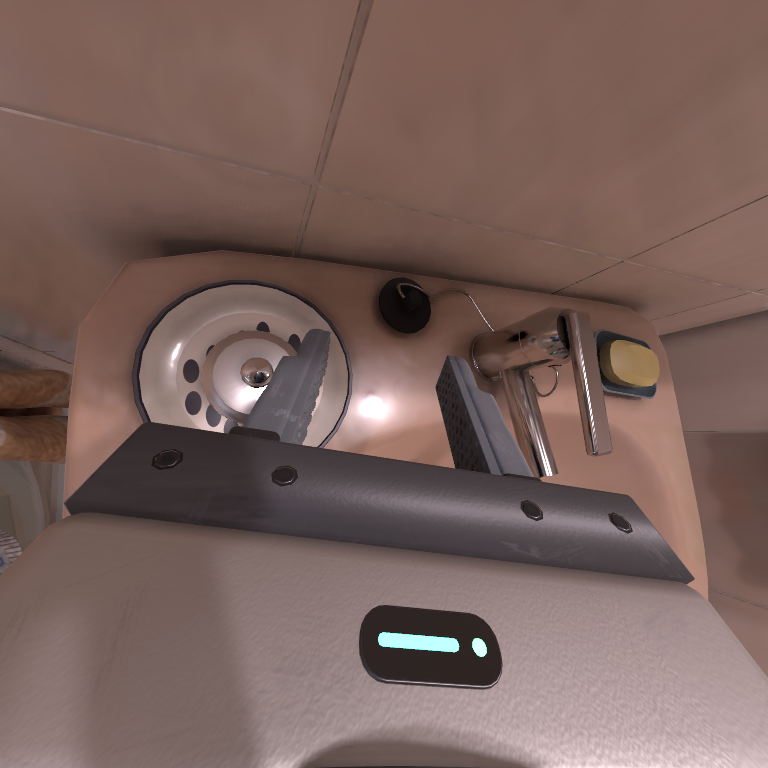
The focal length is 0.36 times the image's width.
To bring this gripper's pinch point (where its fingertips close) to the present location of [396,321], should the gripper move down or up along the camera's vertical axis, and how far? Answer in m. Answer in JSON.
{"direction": "up", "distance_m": 0.043}

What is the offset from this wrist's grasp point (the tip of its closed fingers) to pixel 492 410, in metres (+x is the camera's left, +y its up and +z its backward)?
(-0.040, -0.021, 0.036)

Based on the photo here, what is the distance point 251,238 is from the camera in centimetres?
23.1

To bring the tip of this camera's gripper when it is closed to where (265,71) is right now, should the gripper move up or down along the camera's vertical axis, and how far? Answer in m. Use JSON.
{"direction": "up", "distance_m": 0.115}

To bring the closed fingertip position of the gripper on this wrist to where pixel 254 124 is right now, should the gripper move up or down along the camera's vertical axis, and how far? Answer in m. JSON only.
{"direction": "up", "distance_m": 0.111}

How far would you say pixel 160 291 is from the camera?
0.687 feet

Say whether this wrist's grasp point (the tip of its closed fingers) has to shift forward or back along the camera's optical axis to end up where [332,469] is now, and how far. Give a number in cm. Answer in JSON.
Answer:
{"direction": "back", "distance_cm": 9.1}

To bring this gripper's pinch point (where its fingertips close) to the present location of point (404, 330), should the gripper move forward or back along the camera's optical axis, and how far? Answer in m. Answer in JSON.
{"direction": "forward", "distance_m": 0.120}

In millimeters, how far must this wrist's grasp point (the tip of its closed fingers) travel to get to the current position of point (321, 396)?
101

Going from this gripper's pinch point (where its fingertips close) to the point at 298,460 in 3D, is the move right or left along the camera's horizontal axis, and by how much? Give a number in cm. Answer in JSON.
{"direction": "left", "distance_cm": 1.8}

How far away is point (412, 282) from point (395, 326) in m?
0.048

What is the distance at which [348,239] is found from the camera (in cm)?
24.2

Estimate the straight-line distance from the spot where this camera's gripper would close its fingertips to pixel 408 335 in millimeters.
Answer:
139

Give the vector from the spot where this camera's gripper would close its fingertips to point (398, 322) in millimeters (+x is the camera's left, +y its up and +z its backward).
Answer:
(-12, 43, -118)

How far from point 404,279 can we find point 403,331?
0.049 m

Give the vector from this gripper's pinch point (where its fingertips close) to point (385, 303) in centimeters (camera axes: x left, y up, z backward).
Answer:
(0.0, 5.9, -11.6)

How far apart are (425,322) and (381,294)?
4.8 cm

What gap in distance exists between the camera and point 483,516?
60 mm

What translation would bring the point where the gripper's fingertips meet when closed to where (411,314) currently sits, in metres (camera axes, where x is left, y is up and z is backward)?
(-0.024, 0.051, -0.125)

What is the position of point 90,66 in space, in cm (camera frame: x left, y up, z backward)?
(11.3, 12.2, -11.9)
